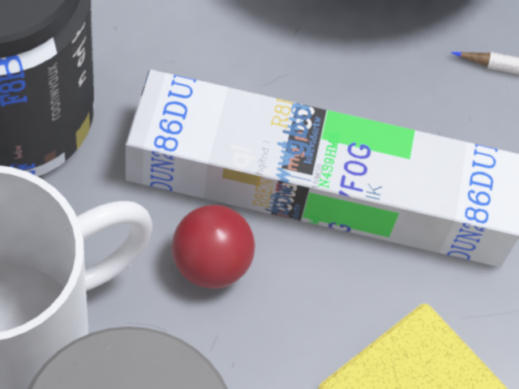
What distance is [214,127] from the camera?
2.049 feet

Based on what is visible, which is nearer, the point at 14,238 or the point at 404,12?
the point at 14,238

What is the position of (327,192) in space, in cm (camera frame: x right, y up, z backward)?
(3.2, 0.1, -61.5)

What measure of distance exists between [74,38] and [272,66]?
152 mm

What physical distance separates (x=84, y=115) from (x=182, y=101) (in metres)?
0.049

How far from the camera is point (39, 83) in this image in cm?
56.9

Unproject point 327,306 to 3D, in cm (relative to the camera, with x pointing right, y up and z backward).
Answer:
(3.3, -5.5, -62.5)

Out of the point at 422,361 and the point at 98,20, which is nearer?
the point at 422,361

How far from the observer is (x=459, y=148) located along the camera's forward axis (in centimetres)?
63.2

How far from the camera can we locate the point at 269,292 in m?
0.626

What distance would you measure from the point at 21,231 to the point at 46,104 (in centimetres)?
5.9

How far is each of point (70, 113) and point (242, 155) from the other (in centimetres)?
8.4

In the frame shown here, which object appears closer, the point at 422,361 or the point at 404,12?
the point at 422,361

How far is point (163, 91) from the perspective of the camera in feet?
2.073

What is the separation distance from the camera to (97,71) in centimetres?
67.7

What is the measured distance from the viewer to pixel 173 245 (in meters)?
0.605

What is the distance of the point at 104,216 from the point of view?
21.48 inches

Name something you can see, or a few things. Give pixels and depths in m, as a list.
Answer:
- ball (213, 246): 0.593 m
